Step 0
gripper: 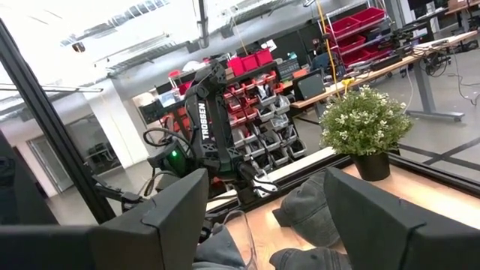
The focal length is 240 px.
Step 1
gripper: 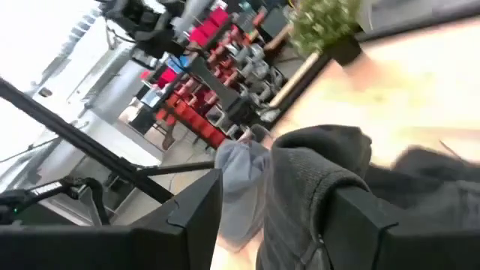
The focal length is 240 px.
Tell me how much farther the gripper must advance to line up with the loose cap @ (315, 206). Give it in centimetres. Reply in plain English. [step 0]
31.2 cm ahead.
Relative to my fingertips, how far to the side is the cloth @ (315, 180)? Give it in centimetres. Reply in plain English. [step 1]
Estimate: 1.8 cm to the right.
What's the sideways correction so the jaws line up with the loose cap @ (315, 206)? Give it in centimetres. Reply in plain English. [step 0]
Estimate: 14.0 cm to the right.
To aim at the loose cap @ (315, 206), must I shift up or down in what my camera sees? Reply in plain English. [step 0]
Move down in the image.
